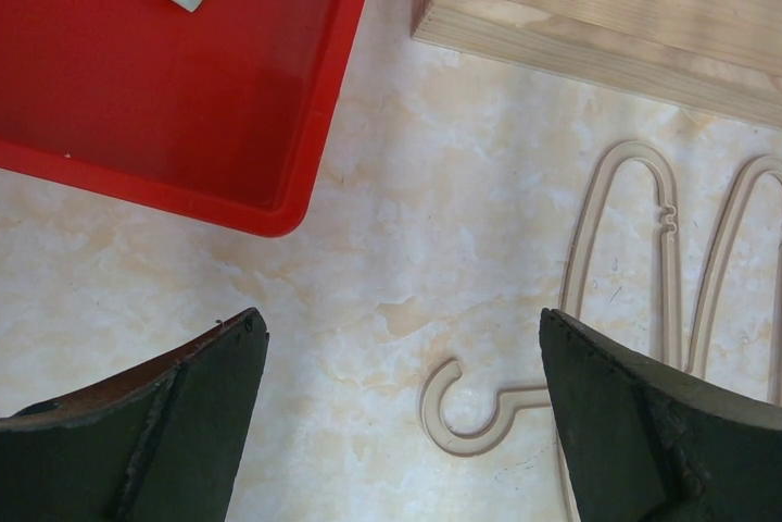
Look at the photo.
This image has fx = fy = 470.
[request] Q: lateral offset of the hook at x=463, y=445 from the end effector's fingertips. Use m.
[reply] Right by 0.047 metres.
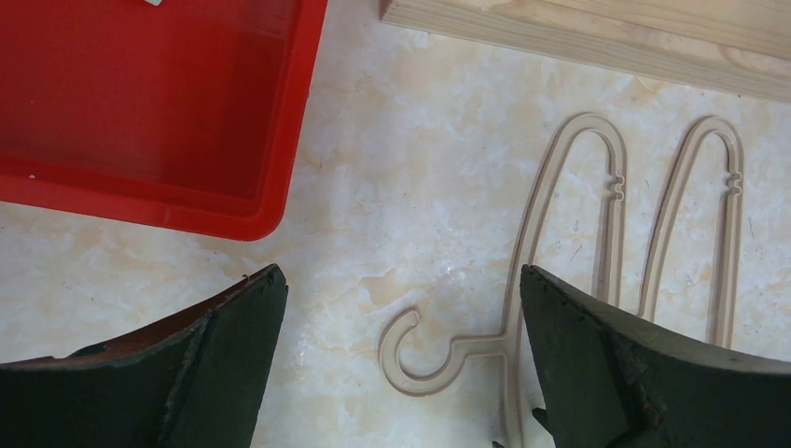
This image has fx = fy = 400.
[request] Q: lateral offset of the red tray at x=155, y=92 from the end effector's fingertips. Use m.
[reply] Left by 0.169 metres.
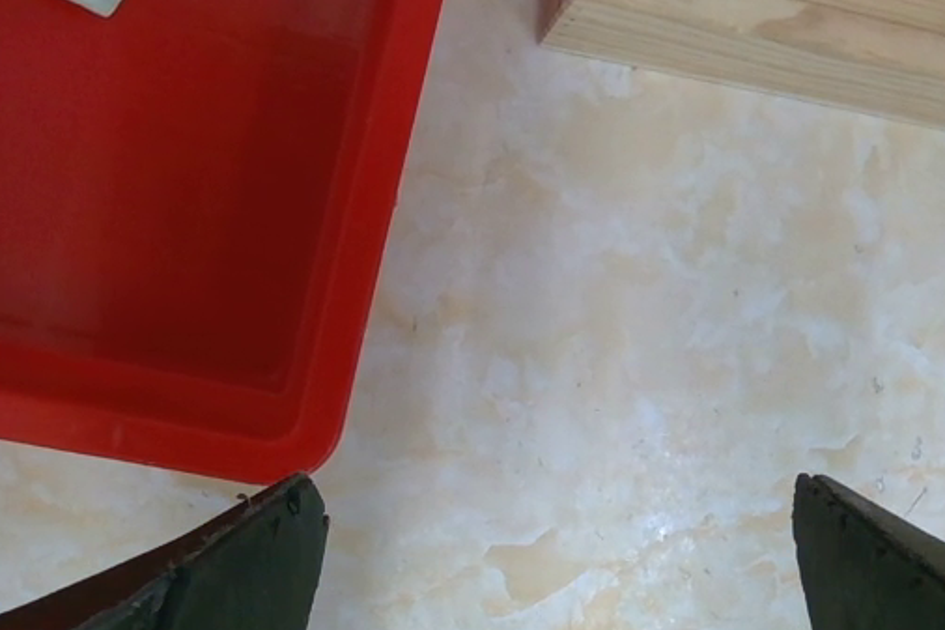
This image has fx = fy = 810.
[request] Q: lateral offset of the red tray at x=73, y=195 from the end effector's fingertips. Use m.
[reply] Left by 0.169 metres.
